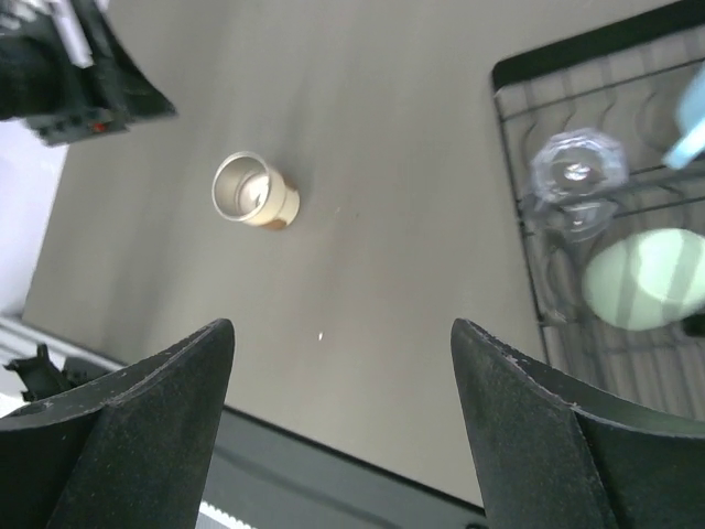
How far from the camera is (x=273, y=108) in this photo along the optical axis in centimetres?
58.1

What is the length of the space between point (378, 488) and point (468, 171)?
0.360m

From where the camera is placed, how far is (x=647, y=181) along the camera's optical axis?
396mm

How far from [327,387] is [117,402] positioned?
0.443 meters

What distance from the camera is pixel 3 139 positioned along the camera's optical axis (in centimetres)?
70.1

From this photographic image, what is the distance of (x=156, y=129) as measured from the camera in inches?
25.81

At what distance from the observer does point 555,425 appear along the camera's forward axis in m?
0.075

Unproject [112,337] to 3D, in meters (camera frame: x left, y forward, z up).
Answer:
(0.356, 0.637, -0.104)

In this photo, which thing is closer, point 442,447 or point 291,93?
point 442,447

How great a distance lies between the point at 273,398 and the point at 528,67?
0.463 metres

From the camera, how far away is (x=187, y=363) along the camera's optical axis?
0.105 m

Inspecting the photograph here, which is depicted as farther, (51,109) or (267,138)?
(267,138)

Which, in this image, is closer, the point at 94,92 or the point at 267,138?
the point at 94,92

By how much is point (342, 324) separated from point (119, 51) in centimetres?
34.1

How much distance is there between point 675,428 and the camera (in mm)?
61

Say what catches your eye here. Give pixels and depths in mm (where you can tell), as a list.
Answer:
- clear ribbed cup [578, 177]
- light blue mug [694, 110]: 361 mm
- mint green tumbler [650, 281]: 289 mm
- black wire rack [498, 99]

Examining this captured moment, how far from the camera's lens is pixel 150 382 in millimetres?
89

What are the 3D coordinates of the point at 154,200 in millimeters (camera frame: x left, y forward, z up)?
(294, 640, 101)
